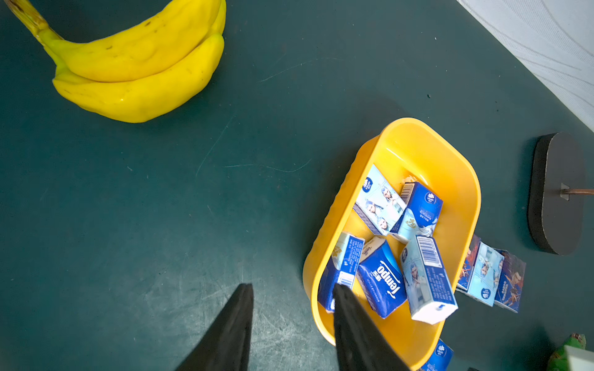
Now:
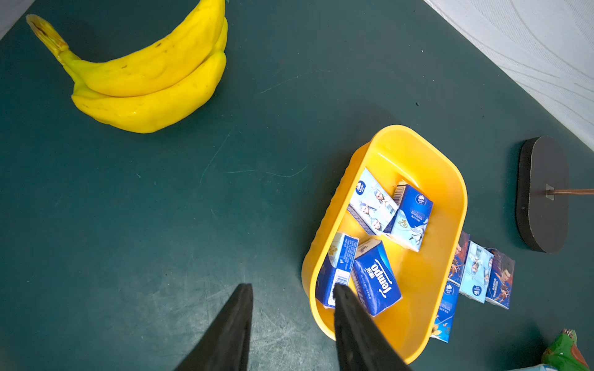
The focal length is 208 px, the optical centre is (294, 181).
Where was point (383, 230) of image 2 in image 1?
[390, 230]
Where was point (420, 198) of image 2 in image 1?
[430, 196]
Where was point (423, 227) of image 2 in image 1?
[432, 227]
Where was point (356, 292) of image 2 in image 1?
[363, 295]
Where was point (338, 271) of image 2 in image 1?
[342, 273]
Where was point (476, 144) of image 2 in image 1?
[489, 140]
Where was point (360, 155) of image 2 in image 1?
[368, 150]
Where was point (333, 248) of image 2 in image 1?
[337, 249]
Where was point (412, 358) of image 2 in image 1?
[418, 364]
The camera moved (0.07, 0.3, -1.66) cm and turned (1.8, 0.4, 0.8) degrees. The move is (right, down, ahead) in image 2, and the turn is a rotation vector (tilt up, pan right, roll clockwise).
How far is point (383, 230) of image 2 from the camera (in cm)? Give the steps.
In image 1: (390, 230)
Lens distortion: small
Without the rotation = (390, 230) rotated by (-1.8, -0.4, -0.8) degrees = (390, 235)
Parallax in x = 390 - 383 = 7 px, too small to triangulate
Depth by eye ≈ 29.2 cm
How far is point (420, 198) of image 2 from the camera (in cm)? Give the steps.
In image 1: (430, 196)
Lens distortion: small
Without the rotation = (430, 196) rotated by (-1.8, -0.4, -0.8) degrees = (429, 201)
Parallax in x = 429 - 420 = 9 px, too small to triangulate
Depth by eye ≈ 30.2 cm
